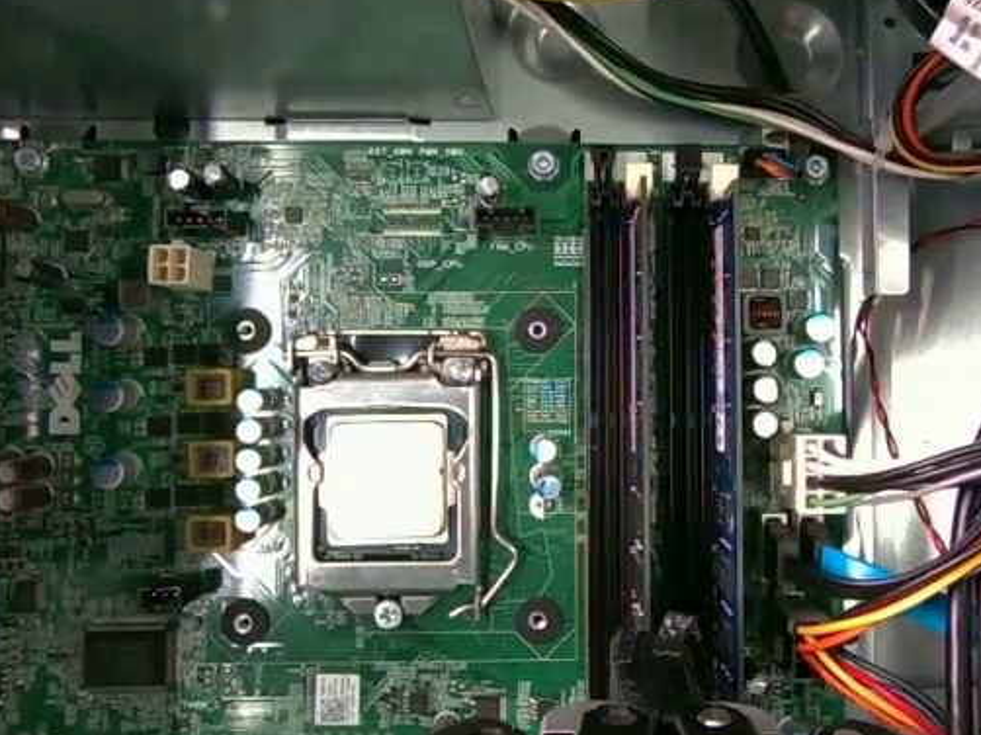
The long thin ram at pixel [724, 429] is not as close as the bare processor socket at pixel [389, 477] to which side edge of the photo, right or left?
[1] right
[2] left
[2]
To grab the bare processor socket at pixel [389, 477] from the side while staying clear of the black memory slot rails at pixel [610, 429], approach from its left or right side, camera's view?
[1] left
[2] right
[1]
